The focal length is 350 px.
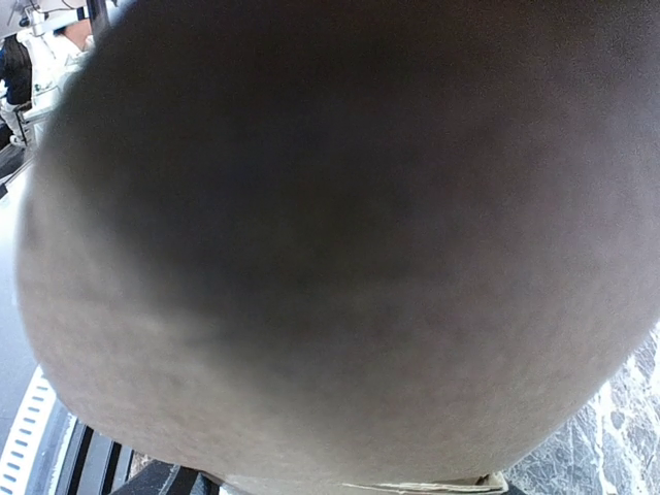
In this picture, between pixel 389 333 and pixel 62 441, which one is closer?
pixel 389 333

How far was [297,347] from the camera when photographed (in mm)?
43

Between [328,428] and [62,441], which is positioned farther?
[62,441]

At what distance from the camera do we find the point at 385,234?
0.128 ft

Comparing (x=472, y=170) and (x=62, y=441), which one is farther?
(x=62, y=441)

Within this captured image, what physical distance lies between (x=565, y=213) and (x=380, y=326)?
0.028 meters

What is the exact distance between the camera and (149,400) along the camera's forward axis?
1.94 inches

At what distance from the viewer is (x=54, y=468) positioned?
173 millimetres

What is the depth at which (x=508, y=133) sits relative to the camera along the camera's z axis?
1.41 inches

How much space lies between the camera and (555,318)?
0.137ft

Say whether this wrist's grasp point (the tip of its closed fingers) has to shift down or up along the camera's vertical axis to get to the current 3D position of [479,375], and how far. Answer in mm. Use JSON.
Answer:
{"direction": "up", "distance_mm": 34}

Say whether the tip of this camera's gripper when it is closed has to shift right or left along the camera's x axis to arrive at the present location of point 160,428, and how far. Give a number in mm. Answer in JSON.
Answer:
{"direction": "left", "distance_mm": 27}

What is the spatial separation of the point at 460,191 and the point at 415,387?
0.089 ft

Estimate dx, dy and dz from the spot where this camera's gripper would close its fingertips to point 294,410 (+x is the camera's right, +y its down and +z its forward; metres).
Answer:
(-0.004, -0.029, -0.047)

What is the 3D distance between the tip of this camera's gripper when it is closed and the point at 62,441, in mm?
238

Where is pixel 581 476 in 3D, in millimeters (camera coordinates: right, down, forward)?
(181, 159, 162)

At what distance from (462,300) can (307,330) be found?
20 millimetres

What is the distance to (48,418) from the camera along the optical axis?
20.3cm

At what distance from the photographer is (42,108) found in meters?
0.934

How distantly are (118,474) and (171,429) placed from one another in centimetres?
21.5

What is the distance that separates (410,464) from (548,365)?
1.11 inches

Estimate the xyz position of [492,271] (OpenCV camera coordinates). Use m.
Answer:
(0.021, 0.003, 0.040)

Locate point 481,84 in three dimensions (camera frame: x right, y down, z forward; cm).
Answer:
(1.8, -1.9, 3.5)

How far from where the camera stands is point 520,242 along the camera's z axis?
3.9 centimetres

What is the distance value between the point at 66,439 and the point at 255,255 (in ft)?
0.917
